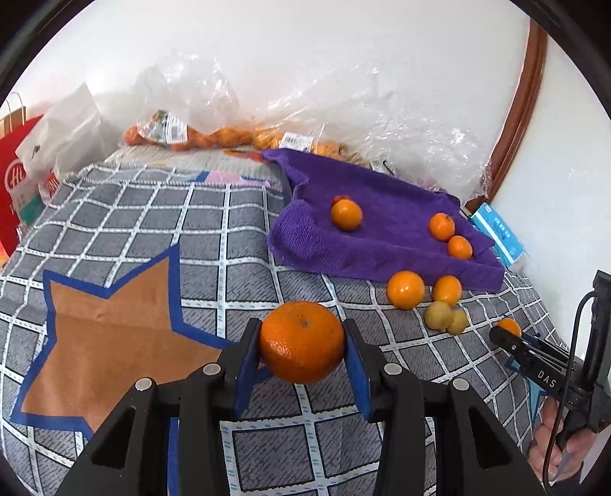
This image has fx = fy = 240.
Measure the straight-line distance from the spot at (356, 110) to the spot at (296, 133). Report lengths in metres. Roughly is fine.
Approximately 0.13 metres

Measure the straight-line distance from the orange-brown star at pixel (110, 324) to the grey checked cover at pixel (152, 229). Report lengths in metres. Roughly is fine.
Approximately 0.10 metres

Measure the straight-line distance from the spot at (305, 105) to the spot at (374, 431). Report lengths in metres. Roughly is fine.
Approximately 0.46 metres

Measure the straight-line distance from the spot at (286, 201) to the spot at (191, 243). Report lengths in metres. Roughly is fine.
Approximately 0.12 metres

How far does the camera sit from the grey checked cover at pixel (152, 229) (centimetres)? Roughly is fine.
Approximately 18 centimetres

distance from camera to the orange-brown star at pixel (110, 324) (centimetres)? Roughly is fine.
Approximately 11 centimetres

